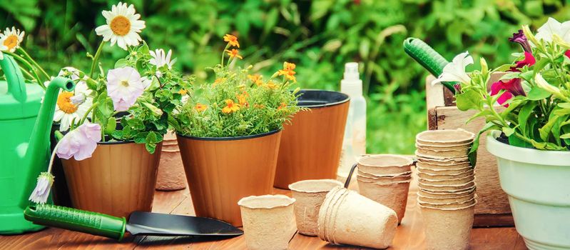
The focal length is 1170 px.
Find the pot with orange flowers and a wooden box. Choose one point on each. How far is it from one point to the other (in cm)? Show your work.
Pot with orange flowers: pixel (233, 135), depth ≈ 165.0 cm
Wooden box: pixel (486, 161), depth ≈ 164.3 cm
Gap in the image plane ≈ 35.5 cm
Depth gap = 165.0 - 164.3 = 0.7 cm
Distance = √(gap in the image plane² + depth gap²) = √(35.5² + 0.7²) = 35.5 cm
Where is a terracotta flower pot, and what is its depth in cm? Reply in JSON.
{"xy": [228, 171], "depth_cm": 165.7}
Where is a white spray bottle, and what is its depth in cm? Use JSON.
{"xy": [352, 121], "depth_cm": 194.3}
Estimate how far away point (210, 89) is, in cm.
167.2
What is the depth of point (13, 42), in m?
1.678
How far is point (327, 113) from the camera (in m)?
1.796
